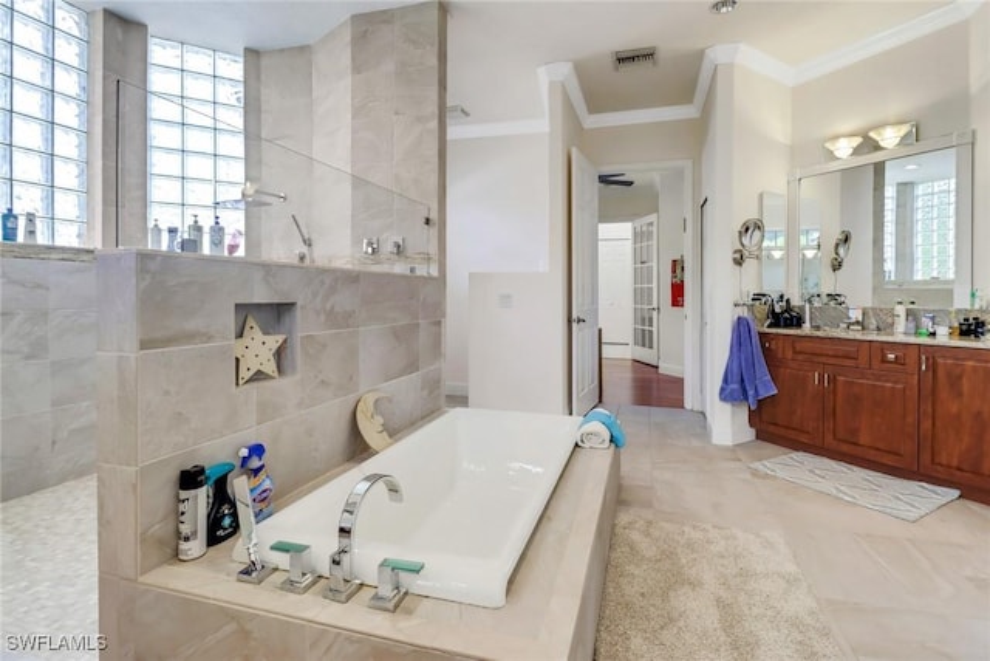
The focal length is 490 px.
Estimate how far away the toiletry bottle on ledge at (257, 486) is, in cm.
144.5
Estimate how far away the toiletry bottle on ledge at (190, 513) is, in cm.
127.4
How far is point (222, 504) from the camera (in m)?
1.354
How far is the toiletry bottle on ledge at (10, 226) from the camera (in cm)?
259.0
